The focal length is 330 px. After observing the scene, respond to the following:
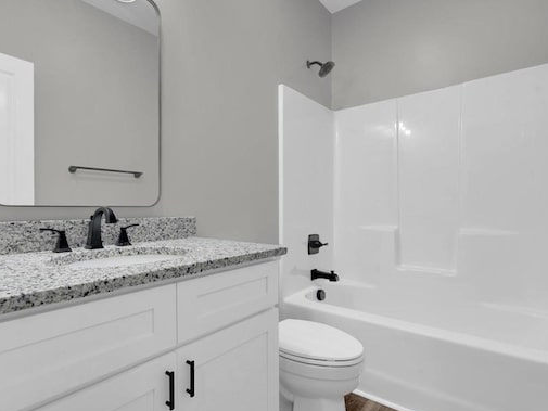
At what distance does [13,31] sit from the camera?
96 centimetres

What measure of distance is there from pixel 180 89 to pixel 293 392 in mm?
1443

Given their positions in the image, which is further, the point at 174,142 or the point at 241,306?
the point at 174,142

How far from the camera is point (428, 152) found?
2.34m

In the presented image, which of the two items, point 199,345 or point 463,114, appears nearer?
point 199,345

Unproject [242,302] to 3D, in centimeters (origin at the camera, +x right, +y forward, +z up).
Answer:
(-10, 99, -29)

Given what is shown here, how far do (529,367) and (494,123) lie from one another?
1.40 meters

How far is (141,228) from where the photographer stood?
126 cm

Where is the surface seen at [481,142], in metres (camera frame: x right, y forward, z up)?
(1.30, 2.17, 0.40)

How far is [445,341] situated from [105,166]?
169 centimetres

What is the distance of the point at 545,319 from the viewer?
193 cm

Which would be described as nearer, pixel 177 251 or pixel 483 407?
pixel 177 251

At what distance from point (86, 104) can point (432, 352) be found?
1.86 m

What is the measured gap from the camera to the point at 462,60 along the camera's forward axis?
226 centimetres

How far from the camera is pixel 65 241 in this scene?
3.21 feet

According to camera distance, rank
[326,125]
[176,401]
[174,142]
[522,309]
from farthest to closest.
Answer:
[326,125]
[522,309]
[174,142]
[176,401]

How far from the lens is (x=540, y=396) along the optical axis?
1426 mm

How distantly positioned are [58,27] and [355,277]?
235 cm

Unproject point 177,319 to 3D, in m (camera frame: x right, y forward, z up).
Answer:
(-0.24, 0.80, -0.28)

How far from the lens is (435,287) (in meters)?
2.29

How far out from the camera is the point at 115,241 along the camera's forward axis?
116cm

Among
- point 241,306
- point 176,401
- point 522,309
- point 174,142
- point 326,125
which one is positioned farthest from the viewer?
point 326,125

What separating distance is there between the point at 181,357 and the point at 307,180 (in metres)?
1.70
